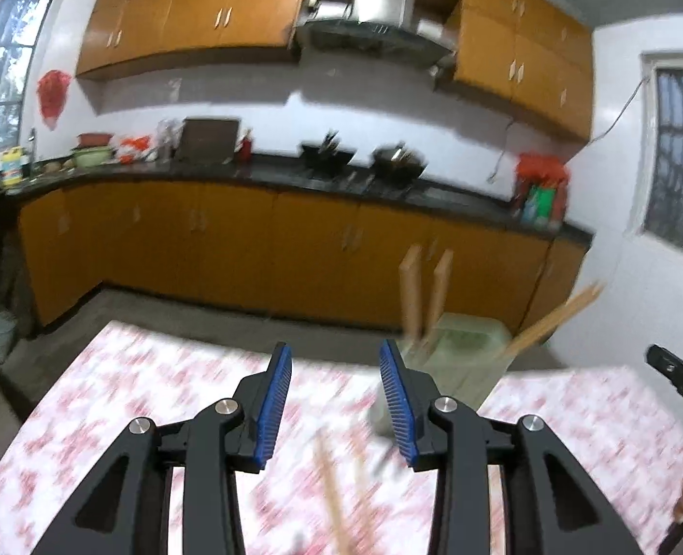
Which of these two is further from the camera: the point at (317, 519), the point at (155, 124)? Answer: the point at (155, 124)
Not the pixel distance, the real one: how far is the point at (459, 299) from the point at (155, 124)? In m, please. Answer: 2.34 metres
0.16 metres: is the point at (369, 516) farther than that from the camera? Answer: yes
